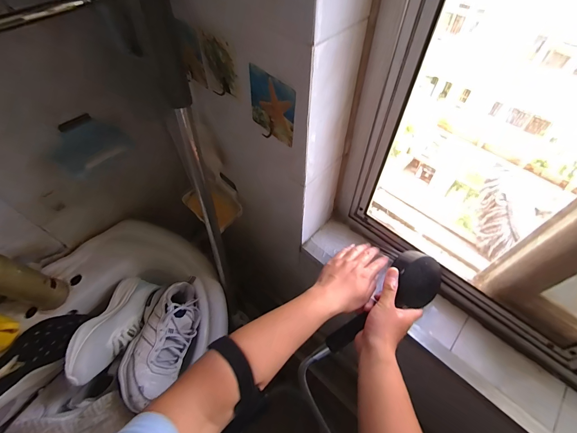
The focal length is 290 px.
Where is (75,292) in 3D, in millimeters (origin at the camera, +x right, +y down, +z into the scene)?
(-493, 176, 690)

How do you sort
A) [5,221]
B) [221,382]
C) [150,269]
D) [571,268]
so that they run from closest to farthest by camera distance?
[221,382], [571,268], [5,221], [150,269]

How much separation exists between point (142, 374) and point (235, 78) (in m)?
0.54

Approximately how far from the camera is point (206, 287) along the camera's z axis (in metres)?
0.70

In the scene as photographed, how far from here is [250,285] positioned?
705mm

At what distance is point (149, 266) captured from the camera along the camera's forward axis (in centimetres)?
76.7

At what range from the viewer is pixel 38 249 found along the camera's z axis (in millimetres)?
625

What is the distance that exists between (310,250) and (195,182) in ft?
0.81

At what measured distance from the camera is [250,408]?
111.2 centimetres

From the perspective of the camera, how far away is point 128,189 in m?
0.71

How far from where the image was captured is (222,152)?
577 millimetres

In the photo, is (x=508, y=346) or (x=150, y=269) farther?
(x=150, y=269)

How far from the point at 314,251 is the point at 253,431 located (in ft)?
2.93

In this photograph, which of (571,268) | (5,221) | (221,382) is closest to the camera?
(221,382)

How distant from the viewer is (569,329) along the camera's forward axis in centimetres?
39.2

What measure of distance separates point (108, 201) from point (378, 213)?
0.62 m

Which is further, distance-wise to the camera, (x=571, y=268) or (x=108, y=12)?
(x=108, y=12)

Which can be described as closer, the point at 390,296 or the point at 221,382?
the point at 221,382

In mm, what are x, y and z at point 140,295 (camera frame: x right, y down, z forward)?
(-349, 185, 697)

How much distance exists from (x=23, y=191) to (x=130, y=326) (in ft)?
1.10

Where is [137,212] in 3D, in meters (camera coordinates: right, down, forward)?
(-0.390, -0.012, 0.758)

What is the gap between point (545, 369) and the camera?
1.460 ft

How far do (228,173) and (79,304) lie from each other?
47.4 cm
